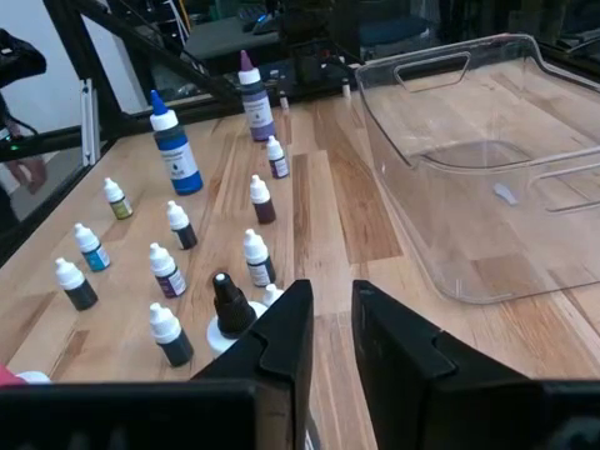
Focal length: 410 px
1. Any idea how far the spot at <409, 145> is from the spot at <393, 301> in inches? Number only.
16
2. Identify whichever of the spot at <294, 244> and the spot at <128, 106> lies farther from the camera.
spot at <128, 106>
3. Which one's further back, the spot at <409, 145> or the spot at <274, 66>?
spot at <274, 66>
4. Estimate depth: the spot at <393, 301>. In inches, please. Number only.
4
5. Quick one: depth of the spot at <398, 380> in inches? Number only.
3
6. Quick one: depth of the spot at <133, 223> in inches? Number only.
17
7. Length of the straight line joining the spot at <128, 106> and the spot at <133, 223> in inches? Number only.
20
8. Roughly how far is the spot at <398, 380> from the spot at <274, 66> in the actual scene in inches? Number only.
32
